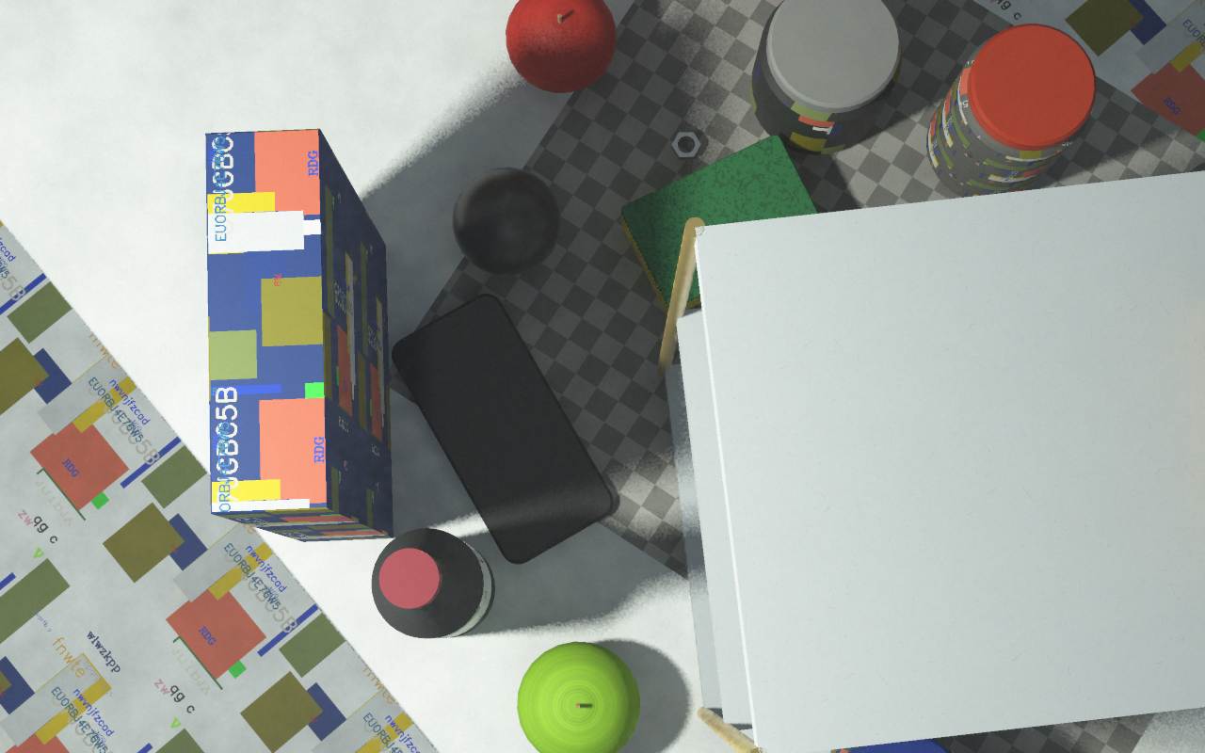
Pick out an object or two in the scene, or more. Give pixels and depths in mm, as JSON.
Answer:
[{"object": "box", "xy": [296, 342], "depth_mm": 930}]

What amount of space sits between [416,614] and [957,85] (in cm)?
43.3

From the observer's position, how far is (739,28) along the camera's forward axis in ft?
4.085

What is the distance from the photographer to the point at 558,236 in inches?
47.03

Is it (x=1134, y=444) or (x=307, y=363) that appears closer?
(x=1134, y=444)

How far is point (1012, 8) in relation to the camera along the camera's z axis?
1.943m

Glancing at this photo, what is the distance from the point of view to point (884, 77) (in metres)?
1.132

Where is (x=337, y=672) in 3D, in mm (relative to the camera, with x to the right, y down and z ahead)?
(-253, 283, 1858)

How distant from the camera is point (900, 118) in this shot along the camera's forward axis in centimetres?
123.7

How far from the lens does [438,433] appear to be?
1203 mm

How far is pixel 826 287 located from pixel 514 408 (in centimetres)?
44.6

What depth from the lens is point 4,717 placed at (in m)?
1.852

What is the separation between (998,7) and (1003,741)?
0.972 metres

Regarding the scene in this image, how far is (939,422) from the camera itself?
0.780 m

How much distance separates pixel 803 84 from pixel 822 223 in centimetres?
35.9

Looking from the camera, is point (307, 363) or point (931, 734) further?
point (307, 363)

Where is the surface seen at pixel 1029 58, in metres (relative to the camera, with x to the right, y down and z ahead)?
(0.240, -0.179, 1.097)

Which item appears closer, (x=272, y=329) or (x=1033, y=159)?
(x=272, y=329)
